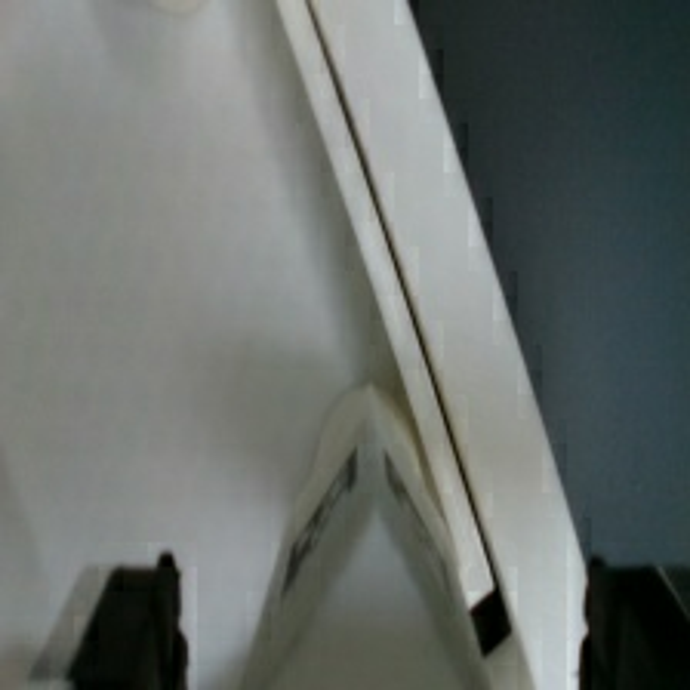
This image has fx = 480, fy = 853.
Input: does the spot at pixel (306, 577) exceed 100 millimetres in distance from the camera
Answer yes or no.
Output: No.
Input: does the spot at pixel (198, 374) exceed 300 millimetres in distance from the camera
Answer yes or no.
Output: No.
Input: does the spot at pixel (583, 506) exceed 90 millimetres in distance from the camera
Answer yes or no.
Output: Yes.
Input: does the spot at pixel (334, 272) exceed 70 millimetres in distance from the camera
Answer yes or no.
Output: Yes.
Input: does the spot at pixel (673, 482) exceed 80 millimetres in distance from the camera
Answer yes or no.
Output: Yes.
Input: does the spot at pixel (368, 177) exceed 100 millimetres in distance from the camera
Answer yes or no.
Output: Yes.
